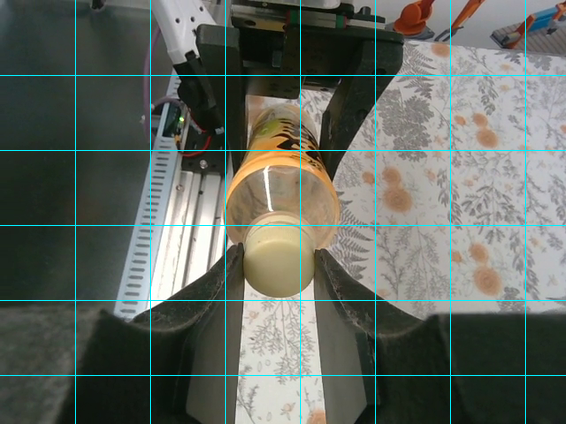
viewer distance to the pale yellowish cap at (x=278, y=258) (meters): 0.14
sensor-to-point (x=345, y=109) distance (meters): 0.21
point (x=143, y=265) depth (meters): 0.47
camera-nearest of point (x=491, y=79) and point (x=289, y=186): point (x=289, y=186)
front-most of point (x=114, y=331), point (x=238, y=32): point (x=114, y=331)
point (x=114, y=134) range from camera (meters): 0.55
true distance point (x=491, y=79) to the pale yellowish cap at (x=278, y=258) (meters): 0.72
